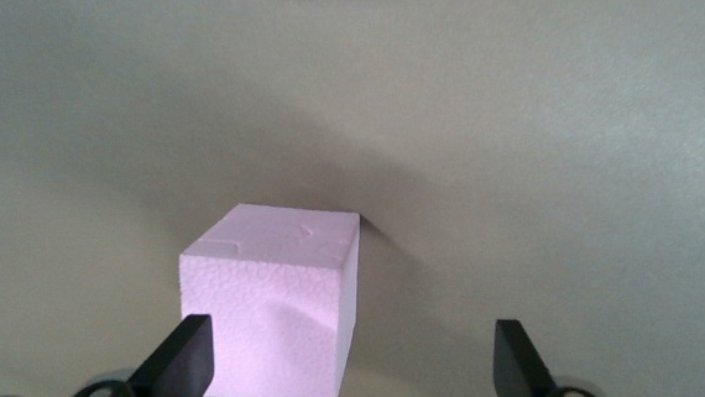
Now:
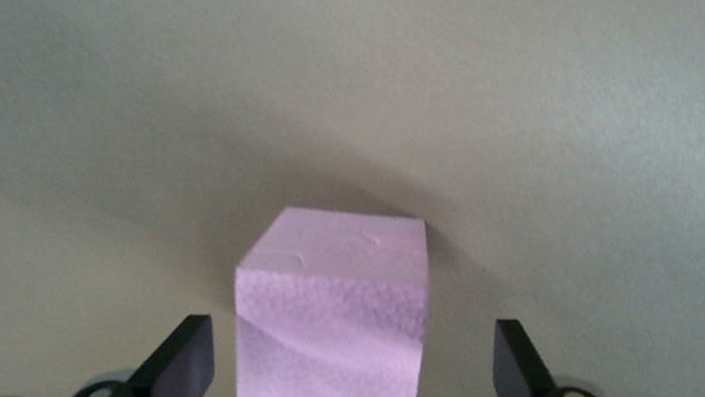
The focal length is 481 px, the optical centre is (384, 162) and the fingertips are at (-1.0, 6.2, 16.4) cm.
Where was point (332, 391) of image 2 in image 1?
[262, 359]
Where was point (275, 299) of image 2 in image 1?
[213, 280]
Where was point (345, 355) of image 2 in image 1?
[272, 327]
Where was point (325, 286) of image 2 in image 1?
[254, 269]
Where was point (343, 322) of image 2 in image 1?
[270, 299]
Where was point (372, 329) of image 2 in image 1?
[295, 305]
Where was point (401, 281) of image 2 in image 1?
[318, 264]
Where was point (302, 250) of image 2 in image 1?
[241, 239]
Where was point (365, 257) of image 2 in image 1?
[294, 245]
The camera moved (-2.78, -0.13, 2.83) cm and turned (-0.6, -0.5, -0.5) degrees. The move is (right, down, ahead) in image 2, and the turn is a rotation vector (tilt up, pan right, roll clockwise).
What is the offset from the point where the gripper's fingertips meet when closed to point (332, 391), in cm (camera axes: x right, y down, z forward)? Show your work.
In image 1: (262, 359)
Lens distortion: small
Without the rotation = (262, 359) rotated by (0.6, 0.5, 0.5) degrees = (265, 352)
Shift in x = 265 − 332 = -67 px
Pixels from centre = 265 − 384 = -119 px
Depth = (focal length × move right − pixels from centre × move ahead) / shift = (481 × (-2.78) − (-119) × 2.83) / (-67) = (-1337.18 − (-336.77)) / (-67) = -1000.41 / (-67) = 14.9 cm
Right of the camera = (x − centre x) × depth / focal length = (332 − 384) × 14.9 / 481 = -1.6 cm
Down from the camera = (y − centre y) × depth / focal length = (391 − 162) × 14.9 / 481 = 7.1 cm
From the fingertips = (right, down, depth) − fingertips = (-1.6, 7.1, 14.9) − (-1.0, 6.2, 16.4) = (-0.6, 0.9, -1.5) cm
Between the fingers? yes
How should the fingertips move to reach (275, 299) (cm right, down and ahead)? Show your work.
In image 1: (213, 280)
Lens distortion: small
Without the rotation = (213, 280) rotated by (0.6, 0.5, 0.5) degrees = (217, 273)
Shift in x = 217 − 275 = -58 px
Pixels from centre = 217 − 384 = -167 px
Depth = (focal length × move right − pixels from centre × move ahead) / shift = (481 × (-2.78) − (-167) × 2.83) / (-58) = (-1337.18 − (-472.61)) / (-58) = -864.57 / (-58) = 14.9 cm
Right of the camera = (x − centre x) × depth / focal length = (275 − 384) × 14.9 / 481 = -3.4 cm
Down from the camera = (y − centre y) × depth / focal length = (299 − 162) × 14.9 / 481 = 4.2 cm
From the fingertips = (right, down, depth) − fingertips = (-3.4, 4.2, 14.9) − (-1.0, 6.2, 16.4) = (-2.4, -2.0, -1.5) cm
Between the fingers? no
